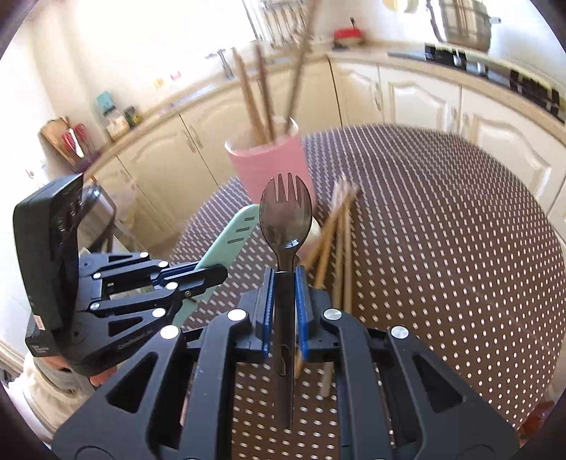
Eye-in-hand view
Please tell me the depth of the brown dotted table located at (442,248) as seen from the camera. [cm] ~18.6 cm
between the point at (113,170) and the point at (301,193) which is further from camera the point at (113,170)
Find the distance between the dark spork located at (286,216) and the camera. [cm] ~13.4 cm
